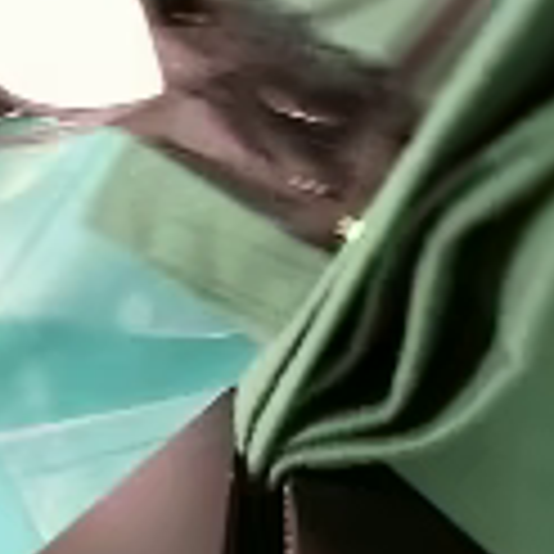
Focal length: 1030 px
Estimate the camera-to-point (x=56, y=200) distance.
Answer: approximately 0.657 metres
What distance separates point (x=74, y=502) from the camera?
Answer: approximately 0.617 metres
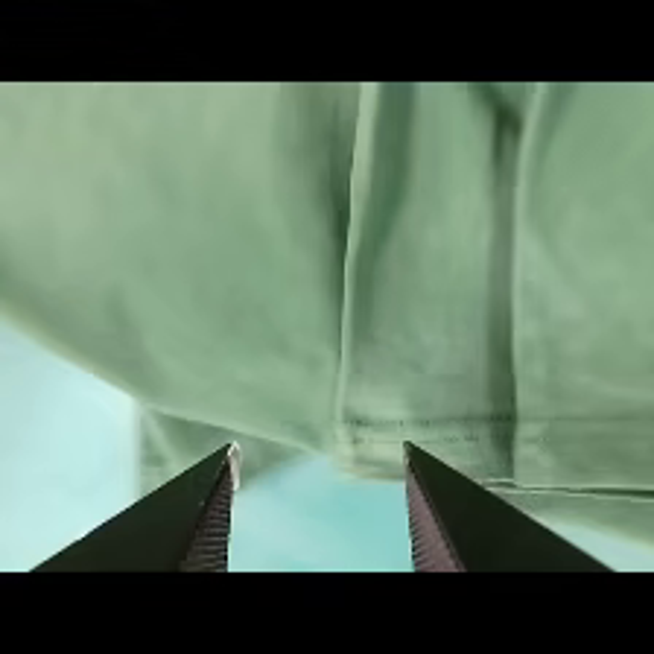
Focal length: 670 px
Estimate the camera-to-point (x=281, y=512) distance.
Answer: approximately 0.316 metres
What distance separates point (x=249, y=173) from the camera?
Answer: approximately 0.267 metres
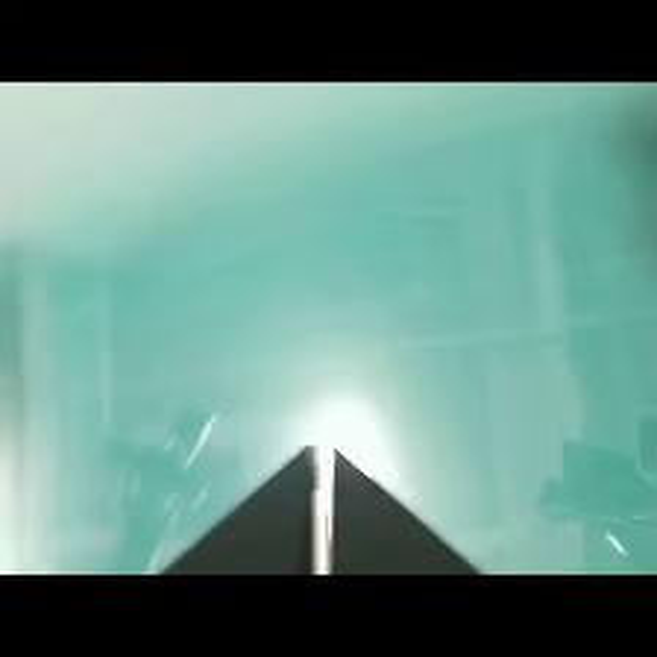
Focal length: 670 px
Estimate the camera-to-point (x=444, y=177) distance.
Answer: approximately 0.429 metres
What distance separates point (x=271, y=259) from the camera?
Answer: approximately 0.478 metres
